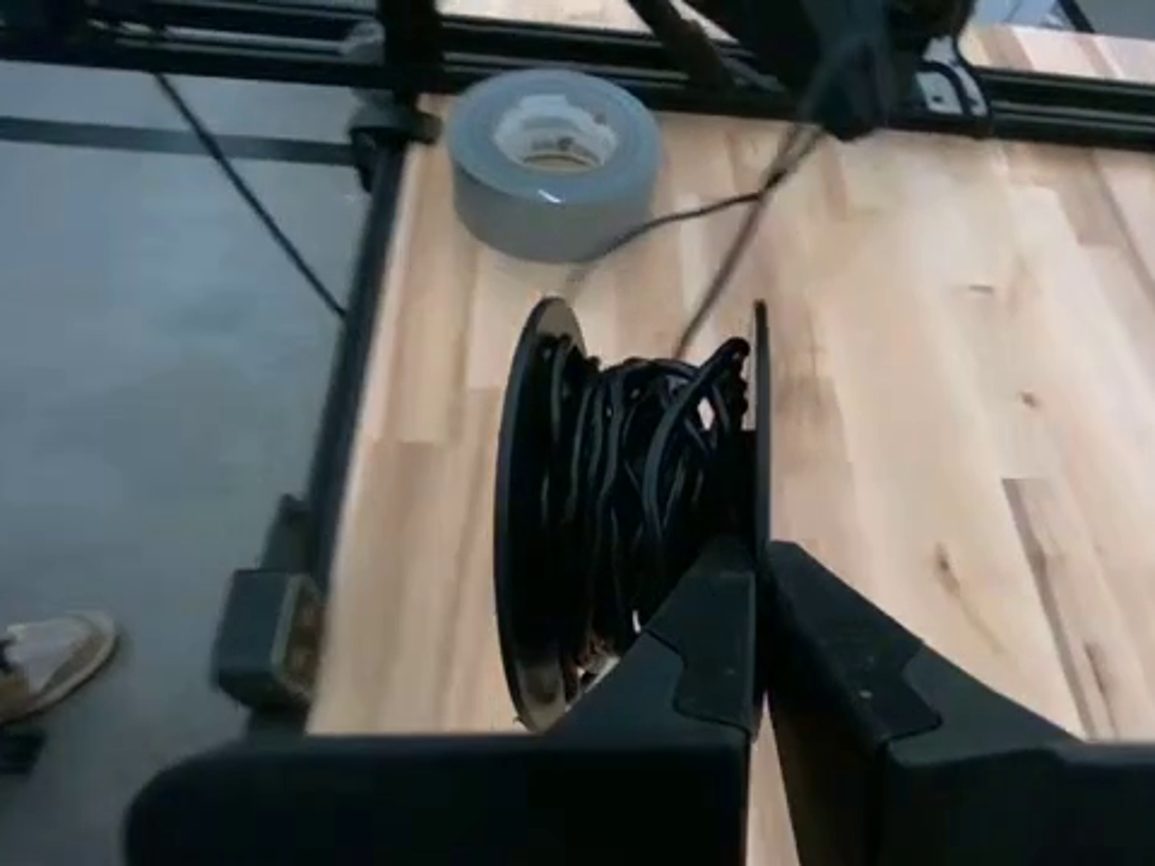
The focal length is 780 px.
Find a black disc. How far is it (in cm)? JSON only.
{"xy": [532, 602], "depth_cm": 11.6}
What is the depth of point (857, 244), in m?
0.551
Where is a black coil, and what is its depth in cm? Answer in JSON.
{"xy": [641, 494], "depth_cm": 11.9}
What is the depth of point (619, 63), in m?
0.612
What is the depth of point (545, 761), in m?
0.035
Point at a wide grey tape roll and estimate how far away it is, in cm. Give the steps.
Pixel: (549, 131)
Edges: (453, 165), (658, 165)
Size in the image = 658 - 453 = 205 px
Physical size: about 12.5 cm
Depth = focal length * physical size / size in the image = 780 * 12.5 / 205 = 47.6 cm
